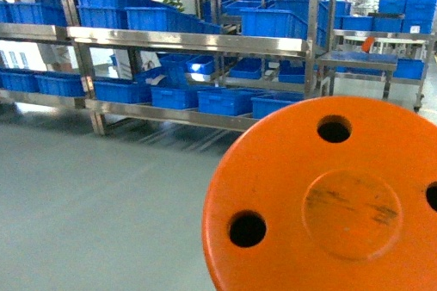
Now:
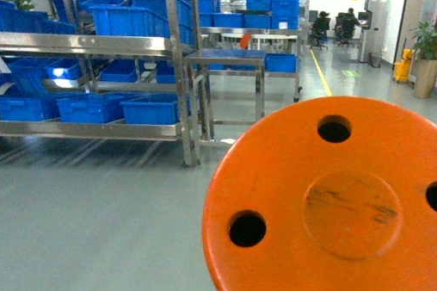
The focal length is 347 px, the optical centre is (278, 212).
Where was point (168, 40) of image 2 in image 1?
[304, 42]
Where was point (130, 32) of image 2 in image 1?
[272, 33]
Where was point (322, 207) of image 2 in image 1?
moved
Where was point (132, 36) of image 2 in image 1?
[273, 37]
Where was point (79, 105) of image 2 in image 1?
[215, 98]
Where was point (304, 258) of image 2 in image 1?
moved
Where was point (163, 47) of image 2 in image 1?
[298, 48]
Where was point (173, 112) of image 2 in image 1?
hidden
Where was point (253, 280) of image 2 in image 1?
moved
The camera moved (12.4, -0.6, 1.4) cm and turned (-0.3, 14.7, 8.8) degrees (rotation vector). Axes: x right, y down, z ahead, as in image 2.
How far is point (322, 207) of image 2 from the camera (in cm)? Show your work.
In image 1: it moved, so can't triangulate
Depth ~ 8.0 cm
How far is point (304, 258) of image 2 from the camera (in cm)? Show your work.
In image 1: it moved, so can't triangulate
Depth ~ 7.7 cm
